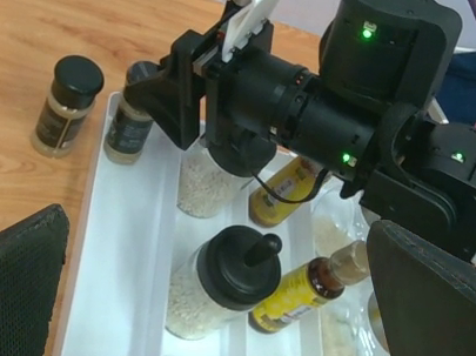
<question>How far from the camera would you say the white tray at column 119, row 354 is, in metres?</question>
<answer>0.417</answer>
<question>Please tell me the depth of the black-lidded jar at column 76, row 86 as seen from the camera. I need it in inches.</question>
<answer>15.9</answer>
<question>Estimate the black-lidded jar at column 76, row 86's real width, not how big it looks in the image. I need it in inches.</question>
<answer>1.4</answer>
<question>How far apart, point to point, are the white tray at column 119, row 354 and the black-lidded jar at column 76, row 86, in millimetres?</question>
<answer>221</answer>
